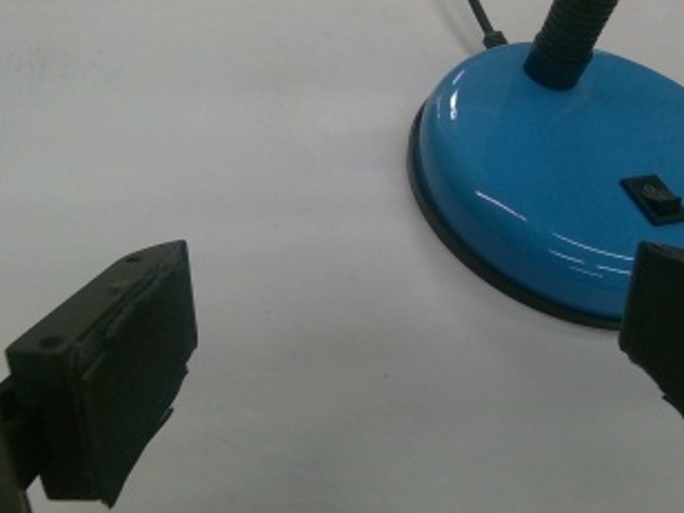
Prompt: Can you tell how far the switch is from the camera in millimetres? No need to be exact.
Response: 162 mm.

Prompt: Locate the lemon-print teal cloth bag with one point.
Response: Can't see any lemon-print teal cloth bag.

